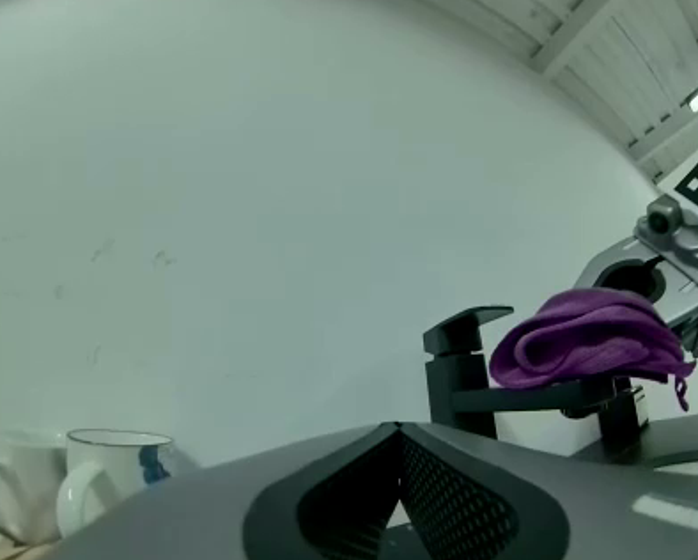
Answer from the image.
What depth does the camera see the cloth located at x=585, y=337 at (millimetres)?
103 millimetres
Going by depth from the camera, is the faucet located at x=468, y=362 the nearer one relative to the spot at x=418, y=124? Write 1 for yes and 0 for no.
1
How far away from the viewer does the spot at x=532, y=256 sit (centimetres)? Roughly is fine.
40 centimetres
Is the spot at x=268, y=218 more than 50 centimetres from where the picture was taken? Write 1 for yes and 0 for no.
0
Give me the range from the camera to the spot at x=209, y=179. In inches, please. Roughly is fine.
12 inches
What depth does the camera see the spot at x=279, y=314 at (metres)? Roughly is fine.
0.26 metres
